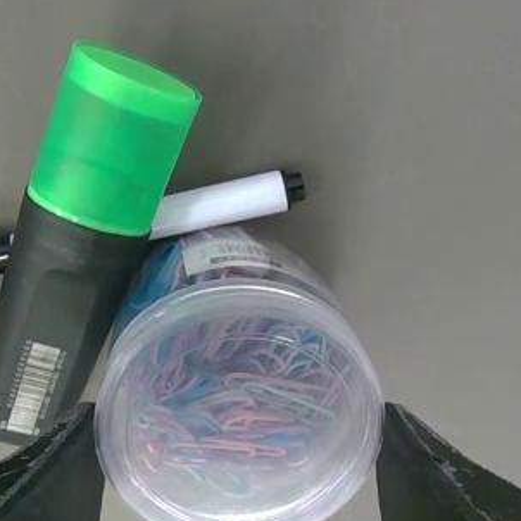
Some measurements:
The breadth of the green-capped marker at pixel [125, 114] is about 2.6 centimeters.
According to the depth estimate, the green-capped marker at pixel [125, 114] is 12.8 centimeters from the camera.
